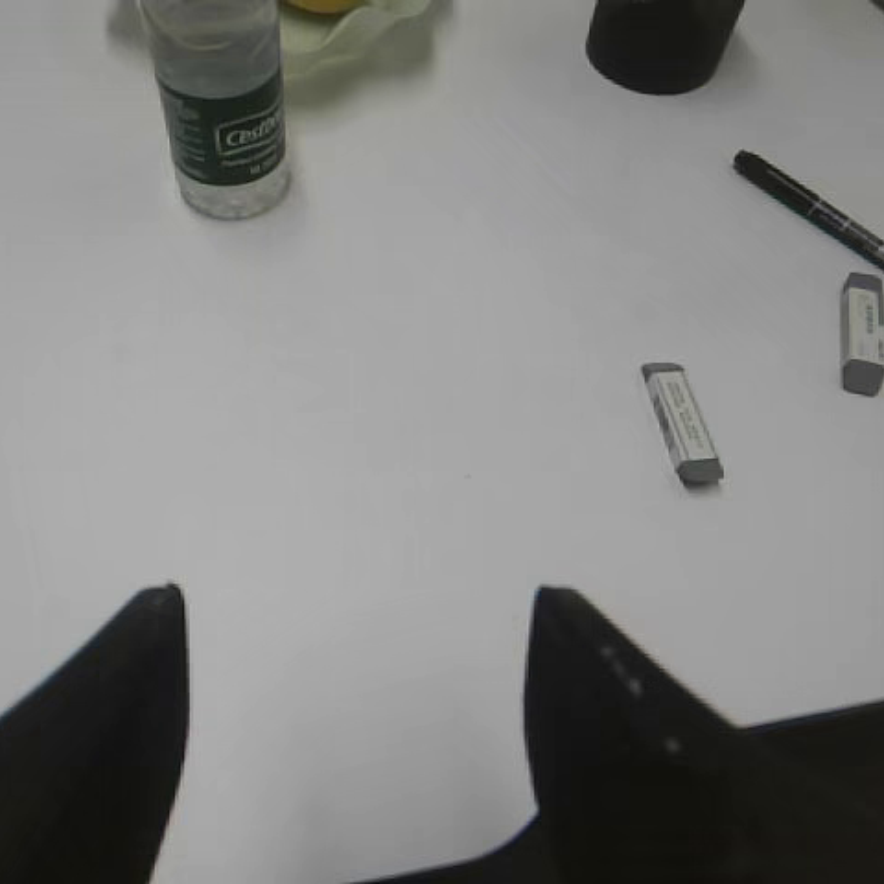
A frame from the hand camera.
If you tore the picture into two strips with a vertical tear separating the bottle at pixel (214,46) from the grey-white eraser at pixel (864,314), which strip would the grey-white eraser be on, the left or right strip?
Right
Would the left-right distance between the grey-white eraser and the bottle at pixel (214,46) start shrinking if the grey-white eraser rolled toward the right of the picture?
No
Sorting the bottle at pixel (214,46) and the grey-white eraser by pixel row counted from the top, largest first, which ends up first in the list: the bottle at pixel (214,46) or the grey-white eraser?
The grey-white eraser
